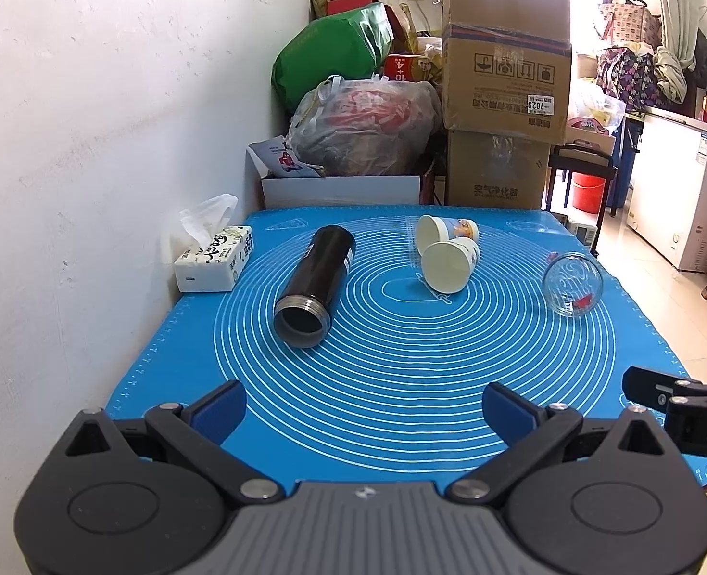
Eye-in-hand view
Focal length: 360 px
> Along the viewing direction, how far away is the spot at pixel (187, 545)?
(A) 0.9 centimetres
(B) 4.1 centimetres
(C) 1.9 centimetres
B
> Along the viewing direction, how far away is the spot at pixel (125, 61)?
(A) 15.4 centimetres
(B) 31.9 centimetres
B
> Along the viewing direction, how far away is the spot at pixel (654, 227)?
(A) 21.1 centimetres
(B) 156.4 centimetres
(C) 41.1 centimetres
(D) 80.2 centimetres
B
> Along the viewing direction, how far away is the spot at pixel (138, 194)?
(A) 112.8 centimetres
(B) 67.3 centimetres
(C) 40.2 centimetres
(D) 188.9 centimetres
C
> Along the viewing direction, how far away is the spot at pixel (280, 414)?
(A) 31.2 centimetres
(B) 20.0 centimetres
A
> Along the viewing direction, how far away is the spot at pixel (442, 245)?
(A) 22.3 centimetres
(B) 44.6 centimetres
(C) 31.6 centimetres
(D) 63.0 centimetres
B
